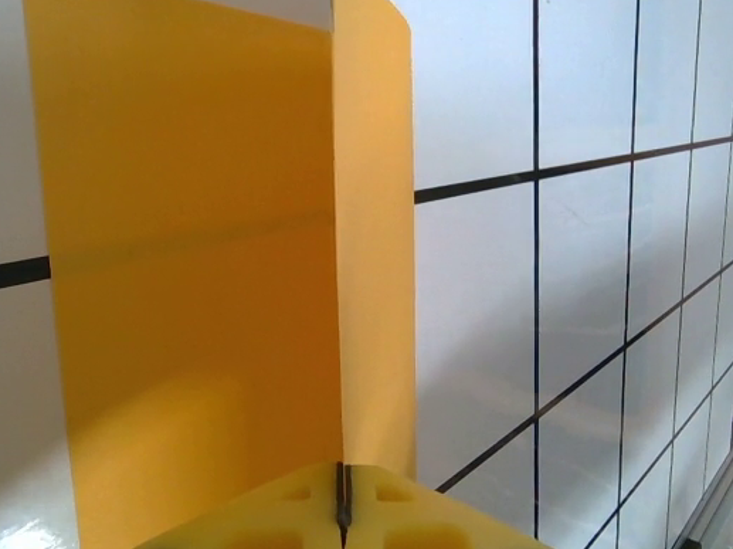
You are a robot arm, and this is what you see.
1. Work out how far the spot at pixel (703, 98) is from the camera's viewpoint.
~36.4 centimetres.
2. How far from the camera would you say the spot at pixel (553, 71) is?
~21.9 centimetres.
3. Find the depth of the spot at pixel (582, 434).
~27.8 centimetres.
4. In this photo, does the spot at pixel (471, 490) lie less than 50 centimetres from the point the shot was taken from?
Yes.
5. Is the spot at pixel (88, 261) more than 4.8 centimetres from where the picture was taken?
Yes.
